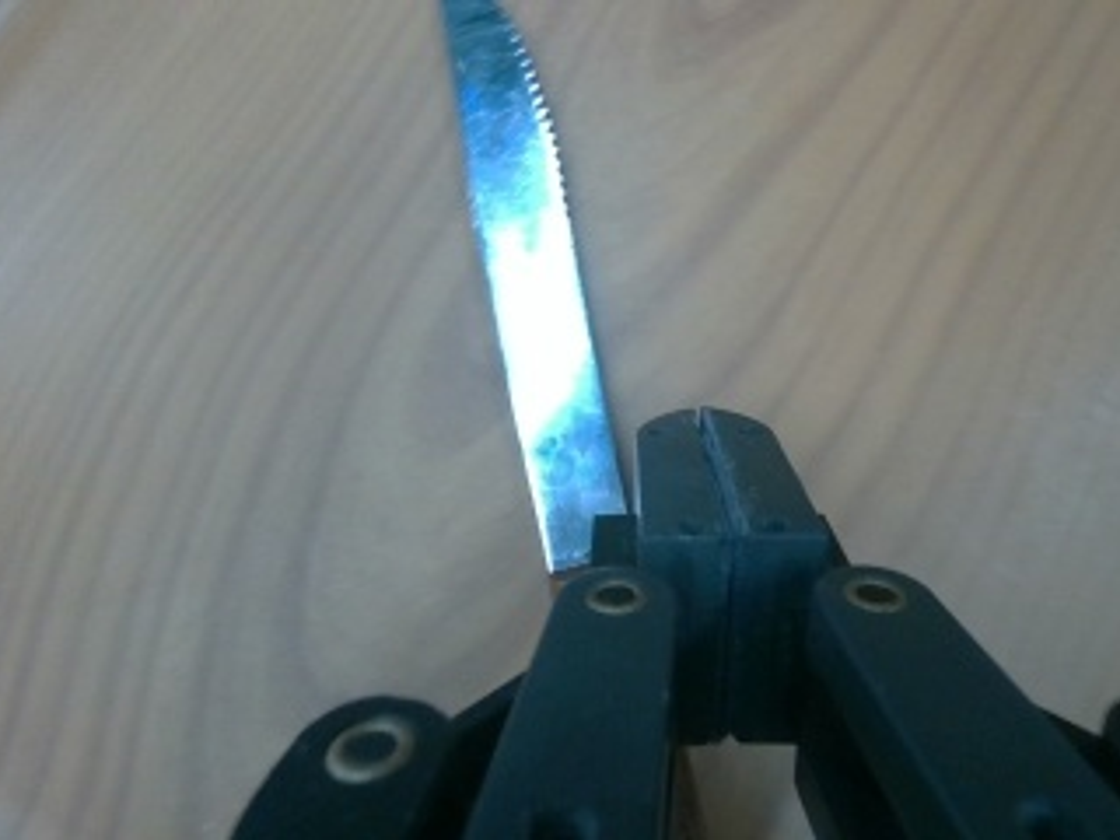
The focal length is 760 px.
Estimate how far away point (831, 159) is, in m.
0.13
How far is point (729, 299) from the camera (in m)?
0.12
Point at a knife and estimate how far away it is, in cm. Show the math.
Pixel: (516, 183)
Opposite edges: (492, 288), (575, 272)
Span in the image = sqrt((575 - 492)**2 + (288 - 272)**2) = 85 px
True span ~ 1.3 cm
Depth = focal length * true span / span in the image = 760 * 1.3 / 85 = 11.6 cm
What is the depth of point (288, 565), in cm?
11.6
